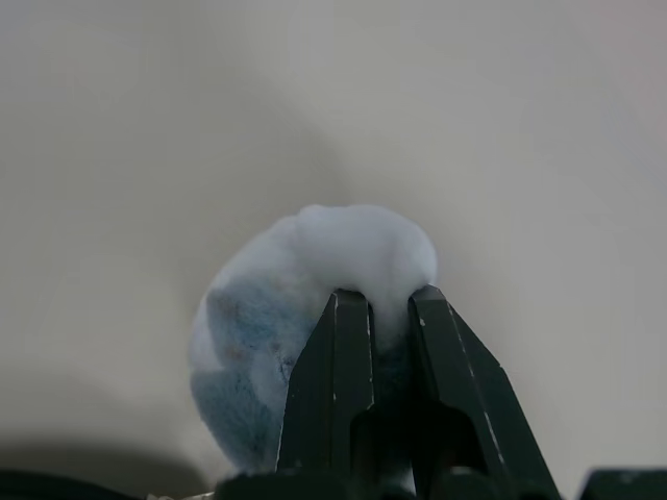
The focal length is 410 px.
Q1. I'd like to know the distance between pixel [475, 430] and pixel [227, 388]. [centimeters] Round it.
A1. roughly 5 cm

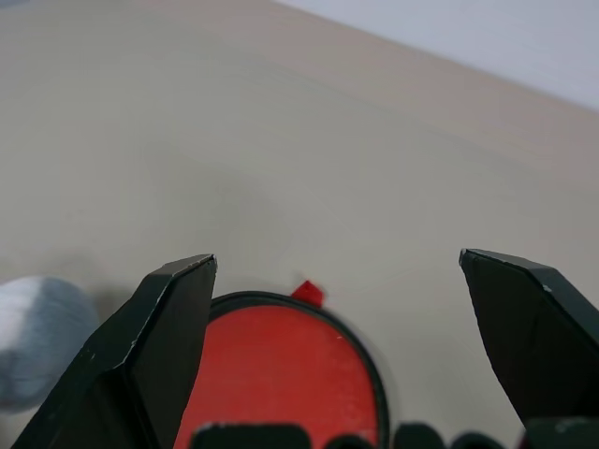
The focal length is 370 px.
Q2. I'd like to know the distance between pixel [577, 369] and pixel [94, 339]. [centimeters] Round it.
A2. roughly 8 cm

